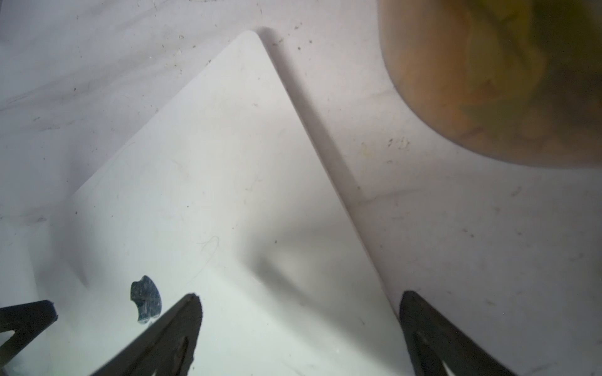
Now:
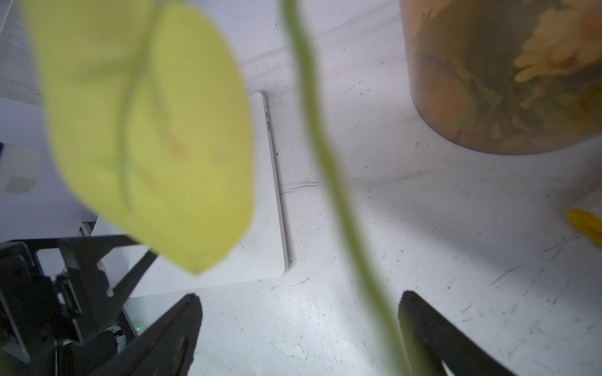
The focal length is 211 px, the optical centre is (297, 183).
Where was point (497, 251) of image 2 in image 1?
[518, 335]
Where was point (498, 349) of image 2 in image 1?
out of view
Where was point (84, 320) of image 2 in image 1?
moved
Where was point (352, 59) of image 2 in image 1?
out of view
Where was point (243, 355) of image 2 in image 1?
out of view
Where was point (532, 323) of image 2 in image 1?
out of view
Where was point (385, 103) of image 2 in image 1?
[339, 66]
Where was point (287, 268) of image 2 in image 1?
hidden
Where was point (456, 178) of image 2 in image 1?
[454, 205]
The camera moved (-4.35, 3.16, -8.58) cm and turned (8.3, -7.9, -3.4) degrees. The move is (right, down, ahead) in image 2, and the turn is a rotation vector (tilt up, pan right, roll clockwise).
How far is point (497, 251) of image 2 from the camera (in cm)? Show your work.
Match in image 1: (518, 335)
Lens distortion: small, but non-square pixels can throw off triangulation
Estimated depth ≈ 15.2 cm
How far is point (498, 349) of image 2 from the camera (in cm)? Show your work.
Match in image 1: out of view, so can't triangulate
Estimated depth ≈ 14.3 cm
